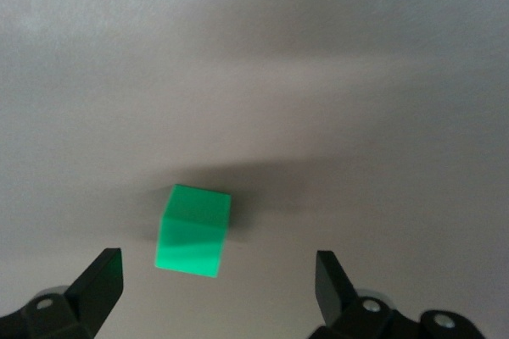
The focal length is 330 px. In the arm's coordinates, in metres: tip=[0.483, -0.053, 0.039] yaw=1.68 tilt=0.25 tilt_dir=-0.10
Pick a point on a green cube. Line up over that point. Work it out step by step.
Green cube: at (193, 230)
Spot straight below the gripper: (221, 260)
Gap right in the image ≈ -0.013 m
Gap up in the image ≈ 0.018 m
Image right, in the arm's axes = (cos(yaw), sin(yaw)) = (cos(1.68), sin(1.68)) = (-0.109, 0.994)
Image up, in the arm's axes = (-sin(yaw), cos(yaw)) = (-0.994, -0.109)
Move = gap right × image right + gap up × image up = -0.013 × (-0.109, 0.994) + 0.018 × (-0.994, -0.109) = (-0.016, -0.015) m
Target = tip + move = (0.483, -0.053) + (-0.016, -0.015) = (0.467, -0.068) m
Length of the move = √((-0.016)² + (-0.015)²) = 0.022 m
Lined up already (within 0.02 m)? 0.022 ≥ 0.02, so no
